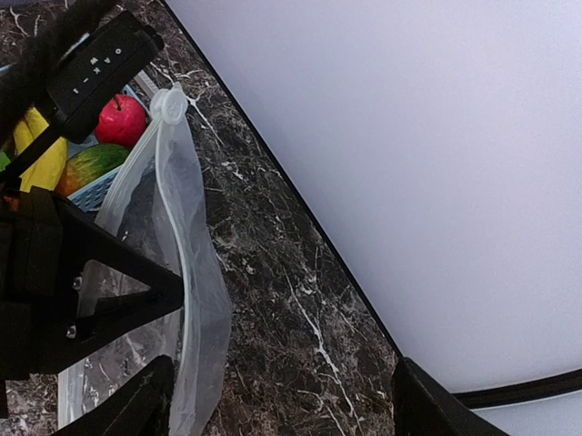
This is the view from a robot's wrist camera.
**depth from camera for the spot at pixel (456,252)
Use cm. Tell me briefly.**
The spot at pixel (456,252) appears at a camera distance of 45.2 centimetres.

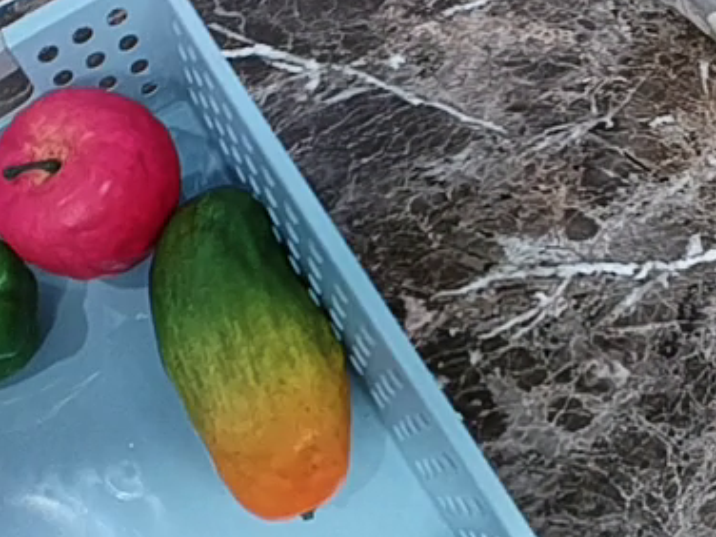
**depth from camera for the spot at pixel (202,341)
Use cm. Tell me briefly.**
The spot at pixel (202,341) appears at a camera distance of 20.6 centimetres.

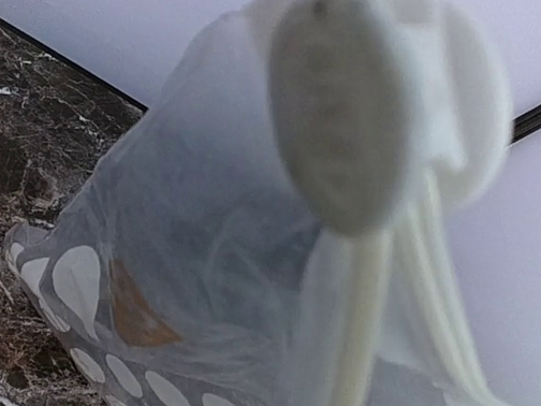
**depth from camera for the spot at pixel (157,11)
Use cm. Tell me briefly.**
The spot at pixel (157,11) appears at a camera distance of 37.0 centimetres.

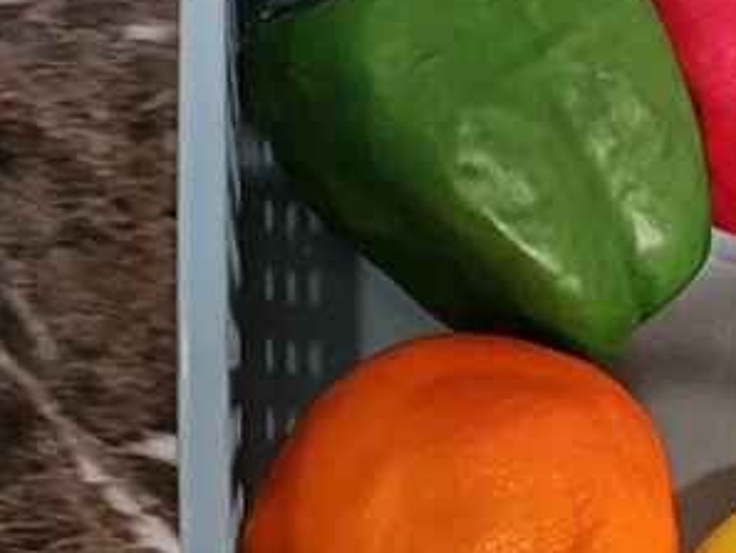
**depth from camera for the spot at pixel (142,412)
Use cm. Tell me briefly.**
The spot at pixel (142,412) appears at a camera distance of 17.5 centimetres.

